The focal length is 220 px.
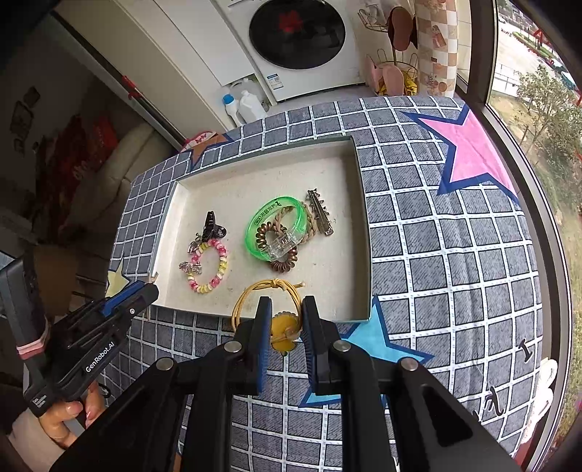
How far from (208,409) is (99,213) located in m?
1.597

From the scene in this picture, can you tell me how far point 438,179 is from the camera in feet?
0.705

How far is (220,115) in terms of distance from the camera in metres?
1.073

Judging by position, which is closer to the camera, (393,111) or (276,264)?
(276,264)

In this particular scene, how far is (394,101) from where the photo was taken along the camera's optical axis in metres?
0.272

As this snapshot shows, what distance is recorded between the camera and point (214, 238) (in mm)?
293

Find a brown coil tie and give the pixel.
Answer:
(282, 263)

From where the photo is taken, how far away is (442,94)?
0.596m

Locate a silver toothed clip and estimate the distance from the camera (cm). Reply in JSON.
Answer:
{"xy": [320, 212], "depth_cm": 24.5}

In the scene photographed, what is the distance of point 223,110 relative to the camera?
1.114 metres

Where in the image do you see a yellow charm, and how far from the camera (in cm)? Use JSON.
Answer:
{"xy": [283, 330], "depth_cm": 11.6}

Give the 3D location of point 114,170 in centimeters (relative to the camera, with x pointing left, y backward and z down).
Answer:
(86.7, -84.5, -39.7)

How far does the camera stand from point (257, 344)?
0.076m

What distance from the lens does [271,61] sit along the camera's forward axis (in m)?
0.931

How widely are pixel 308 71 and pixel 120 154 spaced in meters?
1.140

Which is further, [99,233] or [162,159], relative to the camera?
[99,233]

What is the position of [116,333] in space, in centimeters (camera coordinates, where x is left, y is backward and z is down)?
(12.4, -12.1, 6.3)

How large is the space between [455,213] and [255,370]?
0.833 ft

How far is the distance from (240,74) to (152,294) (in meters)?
1.392
